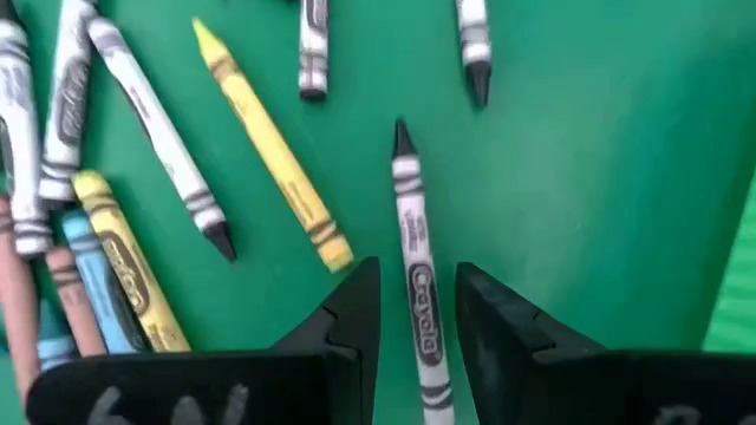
Shift the hand to face the yellow crayon at pixel 272,154: how much over and up or down?
Answer:
Shift it 4.4 centimetres left and 3.2 centimetres up.
Compute the distance along the gripper's forward axis from the finger tips to the yellow crayon at pixel 272,154.
Answer:
1.9 centimetres.
